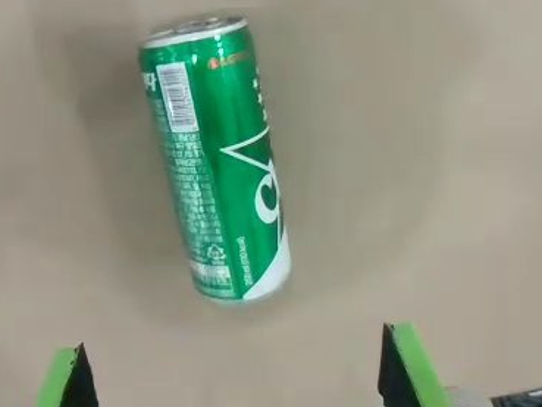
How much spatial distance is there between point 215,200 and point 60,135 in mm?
99

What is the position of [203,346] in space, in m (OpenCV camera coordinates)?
(-0.042, 0.091, 0.328)

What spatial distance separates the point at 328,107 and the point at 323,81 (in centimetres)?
1.4

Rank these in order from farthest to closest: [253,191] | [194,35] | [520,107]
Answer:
[520,107], [253,191], [194,35]

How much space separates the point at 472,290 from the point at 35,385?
0.999 feet

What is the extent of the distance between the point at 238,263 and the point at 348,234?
81 millimetres

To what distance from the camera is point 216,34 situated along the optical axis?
20.6cm

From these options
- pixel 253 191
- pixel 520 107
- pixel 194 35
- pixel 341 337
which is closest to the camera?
pixel 194 35

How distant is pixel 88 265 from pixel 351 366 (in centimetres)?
18.3

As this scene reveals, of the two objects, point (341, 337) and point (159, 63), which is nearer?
point (159, 63)

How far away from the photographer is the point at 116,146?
272 millimetres

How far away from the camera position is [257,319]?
32.2 cm

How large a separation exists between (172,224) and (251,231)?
0.07 metres

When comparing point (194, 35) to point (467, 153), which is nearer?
point (194, 35)

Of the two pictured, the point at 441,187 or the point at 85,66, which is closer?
the point at 85,66

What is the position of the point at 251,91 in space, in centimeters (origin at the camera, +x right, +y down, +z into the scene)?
(-0.8, -4.8, 22.5)

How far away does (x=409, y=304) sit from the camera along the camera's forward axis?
326 millimetres

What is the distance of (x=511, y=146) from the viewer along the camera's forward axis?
288 millimetres

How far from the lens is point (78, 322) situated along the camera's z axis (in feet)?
1.03

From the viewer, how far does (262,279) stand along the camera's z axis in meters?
0.26

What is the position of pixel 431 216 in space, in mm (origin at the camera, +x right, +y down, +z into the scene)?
(94, 8, 302)

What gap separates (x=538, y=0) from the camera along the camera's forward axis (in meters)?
0.26

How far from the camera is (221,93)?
216 millimetres
